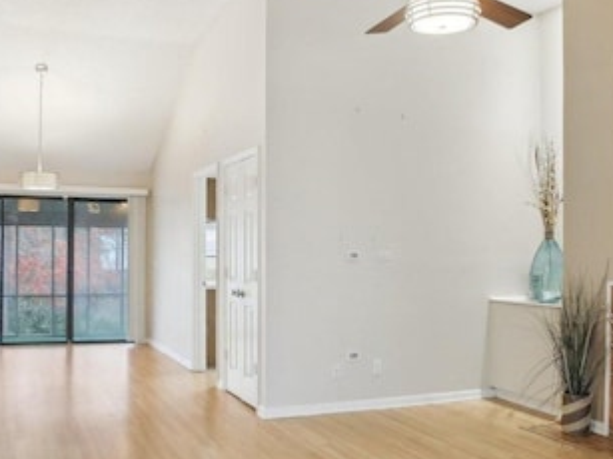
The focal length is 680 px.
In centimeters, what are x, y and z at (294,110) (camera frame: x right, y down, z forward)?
(-11, -95, 553)

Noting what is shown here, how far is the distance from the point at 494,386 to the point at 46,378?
4.41 m

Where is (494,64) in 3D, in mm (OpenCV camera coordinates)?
(1666, -1474, 6390)

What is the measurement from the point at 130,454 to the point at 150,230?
5.81 metres

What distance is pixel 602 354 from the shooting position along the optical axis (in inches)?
199

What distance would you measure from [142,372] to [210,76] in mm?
3234

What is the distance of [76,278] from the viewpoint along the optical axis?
31.9ft

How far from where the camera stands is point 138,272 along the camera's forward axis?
9.72 m

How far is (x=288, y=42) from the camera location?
217 inches

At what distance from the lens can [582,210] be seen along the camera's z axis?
206 inches

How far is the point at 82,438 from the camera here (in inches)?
181

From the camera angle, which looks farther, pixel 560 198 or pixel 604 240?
pixel 560 198

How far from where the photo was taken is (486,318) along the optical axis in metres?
6.23

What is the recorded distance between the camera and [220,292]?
6549 mm

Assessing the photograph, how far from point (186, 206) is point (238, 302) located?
6.97 feet

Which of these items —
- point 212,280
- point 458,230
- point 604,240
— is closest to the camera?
point 604,240

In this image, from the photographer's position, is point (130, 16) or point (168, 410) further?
point (130, 16)

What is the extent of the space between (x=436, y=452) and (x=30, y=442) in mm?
2722

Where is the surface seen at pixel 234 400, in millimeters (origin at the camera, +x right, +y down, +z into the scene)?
(-640, 1505, 5918)

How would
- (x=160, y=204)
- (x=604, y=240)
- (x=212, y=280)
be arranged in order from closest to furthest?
1. (x=604, y=240)
2. (x=212, y=280)
3. (x=160, y=204)

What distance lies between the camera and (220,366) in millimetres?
6509

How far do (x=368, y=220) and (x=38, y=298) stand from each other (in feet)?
19.4
